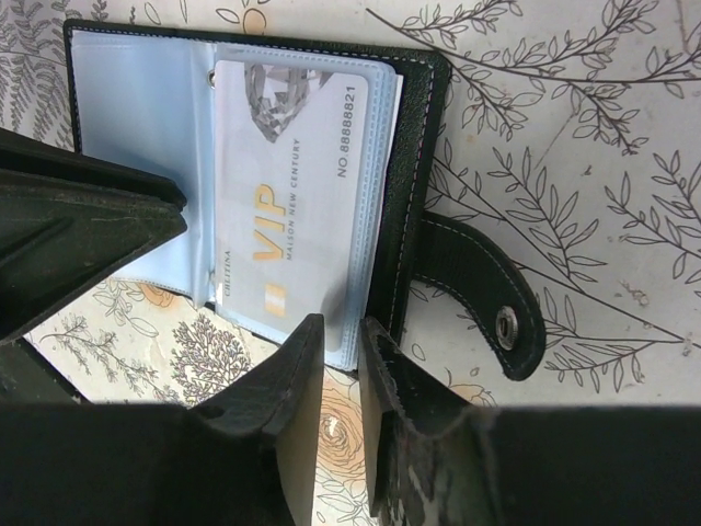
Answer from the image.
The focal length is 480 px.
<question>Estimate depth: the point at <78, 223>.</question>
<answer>6.0 in</answer>
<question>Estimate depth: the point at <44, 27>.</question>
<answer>8.0 in</answer>
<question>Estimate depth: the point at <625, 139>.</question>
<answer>4.3 in</answer>
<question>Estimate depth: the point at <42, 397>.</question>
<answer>12.1 in</answer>
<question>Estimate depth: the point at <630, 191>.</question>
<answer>4.3 in</answer>
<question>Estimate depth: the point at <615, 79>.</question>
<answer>4.2 in</answer>
